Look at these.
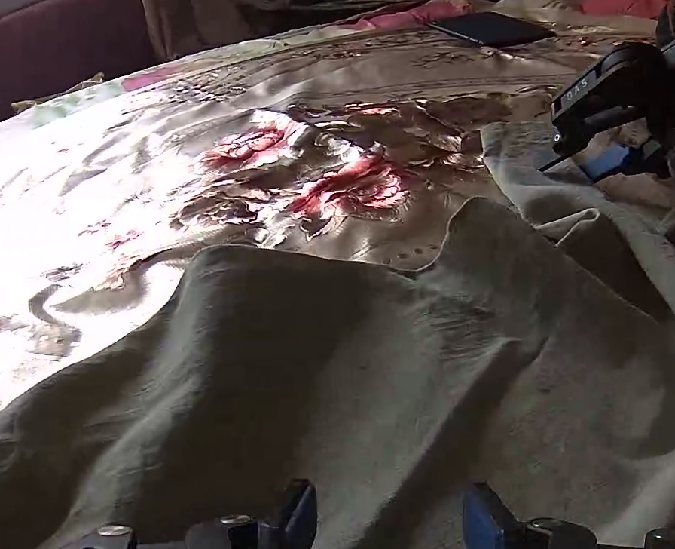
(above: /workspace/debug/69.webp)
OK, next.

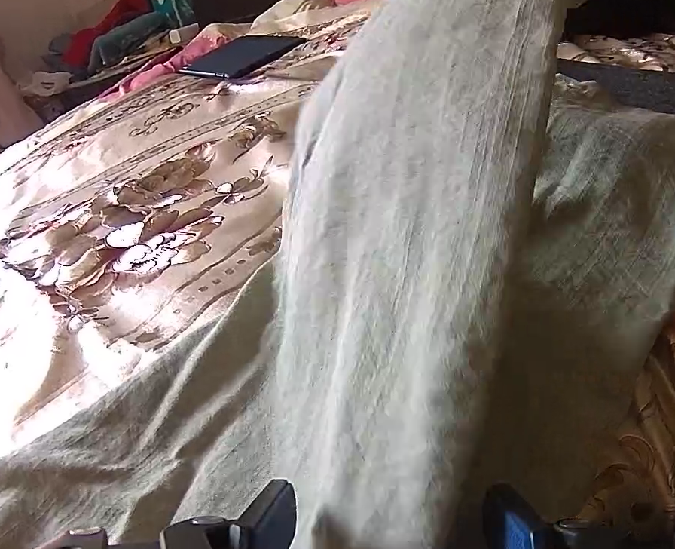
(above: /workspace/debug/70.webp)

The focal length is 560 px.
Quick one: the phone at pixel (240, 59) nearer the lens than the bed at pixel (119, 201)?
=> No
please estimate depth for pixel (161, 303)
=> I'd estimate 30.3cm.
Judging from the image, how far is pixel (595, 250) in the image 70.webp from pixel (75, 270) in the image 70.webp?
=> That's roughly 33.5cm.
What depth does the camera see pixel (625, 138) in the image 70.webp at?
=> About 28.1cm from the camera.
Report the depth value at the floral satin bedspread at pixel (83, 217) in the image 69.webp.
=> It's about 44.7cm away.
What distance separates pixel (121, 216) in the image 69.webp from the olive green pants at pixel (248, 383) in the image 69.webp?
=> Around 27.8cm.
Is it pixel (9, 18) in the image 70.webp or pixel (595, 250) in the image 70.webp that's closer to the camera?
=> Pretty sure it's pixel (595, 250) in the image 70.webp.
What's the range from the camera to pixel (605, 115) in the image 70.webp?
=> 29.9cm or so.
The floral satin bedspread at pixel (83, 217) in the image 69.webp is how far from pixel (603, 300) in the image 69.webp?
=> Just about 40.3cm.
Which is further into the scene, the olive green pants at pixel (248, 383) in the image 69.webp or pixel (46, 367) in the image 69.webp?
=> Pixel (46, 367) in the image 69.webp, by depth.
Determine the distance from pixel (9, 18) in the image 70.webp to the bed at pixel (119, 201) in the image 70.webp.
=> It's about 188.9cm.
